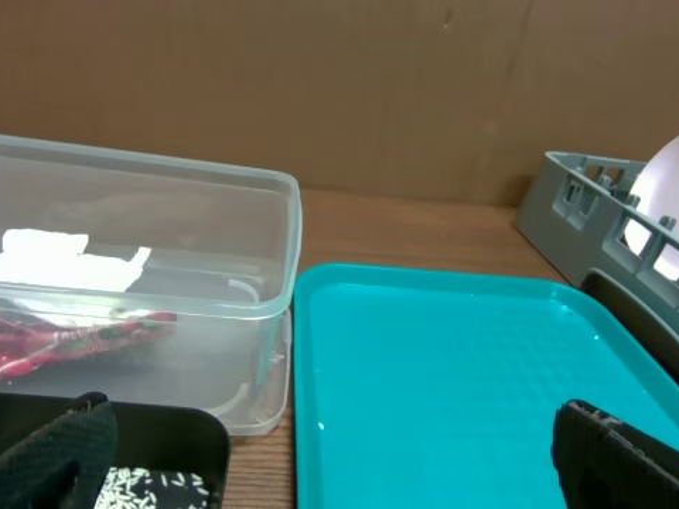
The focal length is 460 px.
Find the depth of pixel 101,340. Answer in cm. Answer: Approximately 23.6 cm.
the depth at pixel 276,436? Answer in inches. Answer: Approximately 11.0 in.
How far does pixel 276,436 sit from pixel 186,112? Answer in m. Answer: Approximately 0.423 m.
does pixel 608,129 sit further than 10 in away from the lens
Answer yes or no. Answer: Yes.
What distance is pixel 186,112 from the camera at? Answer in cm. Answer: Approximately 55.6 cm.
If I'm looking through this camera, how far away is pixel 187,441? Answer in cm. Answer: Approximately 23.8 cm.
